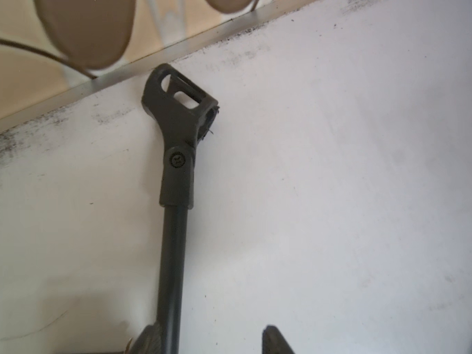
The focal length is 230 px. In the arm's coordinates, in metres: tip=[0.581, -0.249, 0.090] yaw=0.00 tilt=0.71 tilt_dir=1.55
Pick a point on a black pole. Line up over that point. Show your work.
Black pole: pixel (173, 269)
Where the gripper would land: (210, 309)
Gap right in the image: about -0.024 m
Gap up in the image: about 0.026 m
Image right, in the arm's axes = (cos(yaw), sin(yaw)) = (cos(0.00), sin(0.00)) = (1.000, 0.000)
Image up, in the arm's axes = (-sin(yaw), cos(yaw)) = (0.000, 1.000)
Move = gap right * image right + gap up * image up = -0.024 * (1.000, 0.000) + 0.026 * (0.000, 1.000) = (-0.024, 0.026) m
New position = tip + move = (0.581, -0.249) + (-0.024, 0.026) = (0.557, -0.223) m
Distance to move = sqrt((-0.024)^2 + 0.026^2) = 0.035 m
Lined up before moving (within 0.02 m)? 0.035 >= 0.02, so no
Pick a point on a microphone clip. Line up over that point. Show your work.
Microphone clip: pixel (179, 104)
Where the gripper would land: (210, 309)
Gap right in the image: about -0.021 m
Gap up in the image: about 0.127 m
Image right, in the arm's axes = (cos(yaw), sin(yaw)) = (cos(0.00), sin(0.00)) = (1.000, 0.000)
Image up, in the arm's axes = (-sin(yaw), cos(yaw)) = (0.000, 1.000)
Move = gap right * image right + gap up * image up = -0.021 * (1.000, 0.000) + 0.127 * (0.000, 1.000) = (-0.021, 0.127) m
New position = tip + move = (0.581, -0.249) + (-0.021, 0.127) = (0.560, -0.122) m
Distance to move = sqrt((-0.021)^2 + 0.127^2) = 0.129 m
Lined up before moving (within 0.02 m)? 0.129 >= 0.02, so no
